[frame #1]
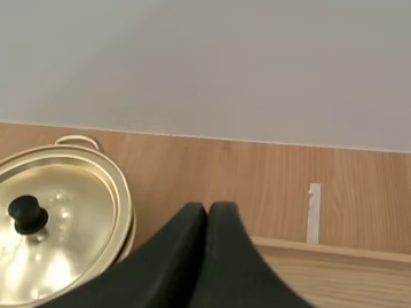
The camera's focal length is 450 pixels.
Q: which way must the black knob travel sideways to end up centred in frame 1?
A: right
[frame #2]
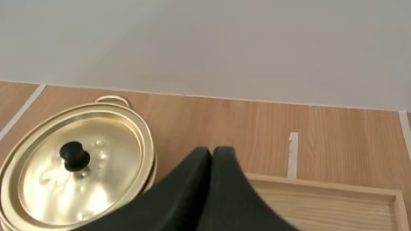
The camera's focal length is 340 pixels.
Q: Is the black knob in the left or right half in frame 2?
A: left
